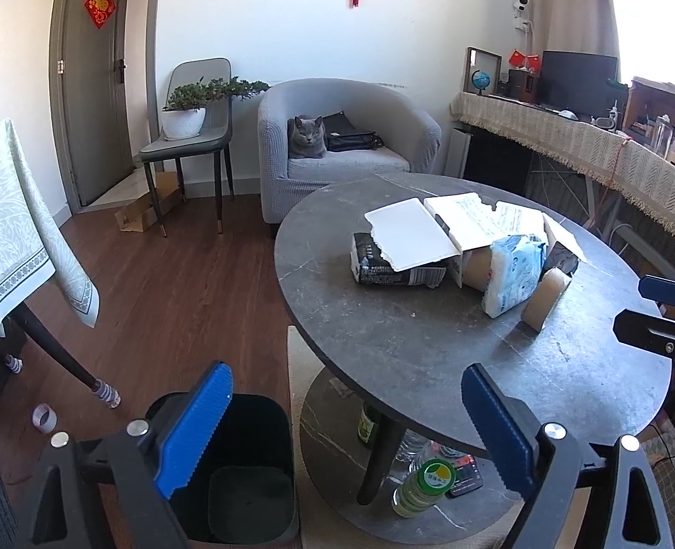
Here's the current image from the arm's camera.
In this photo, does point column 124, row 180 lie less than 3 m from the point the shot was taken from?
Answer:
Yes
Now find how far point column 311, row 185 is from point column 490, row 122. Use a full sentence.
Answer:
A straight line from point column 490, row 122 to point column 311, row 185 would be 0.97 m long.
Please report the distance between the lens and point column 514, row 322. Use a full sentence.
Answer:
The photo places point column 514, row 322 at a depth of 0.21 m.
Point column 311, row 185 vs point column 251, row 68, which is nearer the lens? Use a full sentence.
Answer:
Out of point column 311, row 185 and point column 251, row 68, closest to the camera is point column 311, row 185.
whats closer to the camera point column 490, row 122 or point column 332, row 504
Use a full sentence.
Answer:
Comparing point column 490, row 122 with point column 332, row 504, the nearer to the camera is point column 332, row 504.
Depth reading at point column 393, row 131? Use a full sentence.
Answer:
From the lens, point column 393, row 131 is about 1.24 m away.
Tell me the distance between point column 514, row 322 and point column 393, row 131. Use a full sentence.
Answer:
The real-world distance between point column 514, row 322 and point column 393, row 131 is approximately 1.23 m.
